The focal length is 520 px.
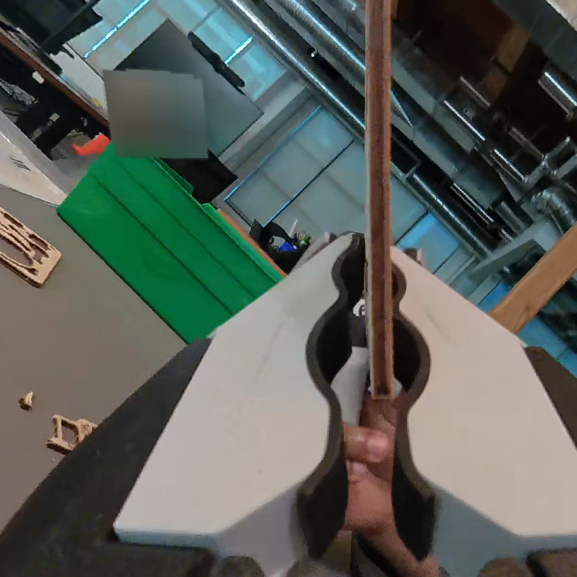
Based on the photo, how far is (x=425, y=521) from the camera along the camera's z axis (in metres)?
0.07

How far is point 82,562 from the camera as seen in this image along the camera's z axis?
0.07m

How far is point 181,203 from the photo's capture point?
1.705 feet

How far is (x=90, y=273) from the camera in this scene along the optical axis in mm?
476

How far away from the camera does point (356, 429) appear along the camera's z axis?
0.949 feet

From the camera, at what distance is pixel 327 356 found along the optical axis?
0.320 ft

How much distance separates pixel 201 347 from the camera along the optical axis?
0.320 feet

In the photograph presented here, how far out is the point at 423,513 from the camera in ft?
0.23
